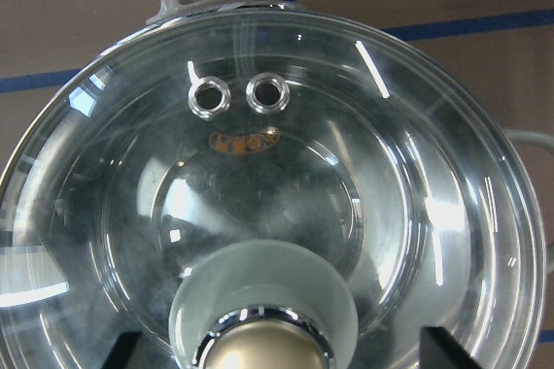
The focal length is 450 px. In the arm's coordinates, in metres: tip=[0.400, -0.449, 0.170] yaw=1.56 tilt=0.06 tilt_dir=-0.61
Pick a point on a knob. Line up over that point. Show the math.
Knob: at (263, 366)
Where the gripper would land: (279, 337)
Error right in the picture ≈ -0.006 m
Error up in the picture ≈ 0.003 m
Picture right, in the arm's axes = (cos(yaw), sin(yaw)) = (cos(1.56), sin(1.56)) = (0.011, 1.000)
Picture up, in the arm's axes = (-sin(yaw), cos(yaw)) = (-1.000, 0.011)
Move = error right · picture right + error up · picture up = -0.006 · (0.011, 1.000) + 0.003 · (-1.000, 0.011) = (-0.003, -0.006) m
New position = tip + move = (0.400, -0.449) + (-0.003, -0.006) = (0.397, -0.455) m
Distance to move = √((-0.003)² + (-0.006)²) = 0.007 m
Already lined up (within 0.02 m)? 0.007 < 0.02, so yes
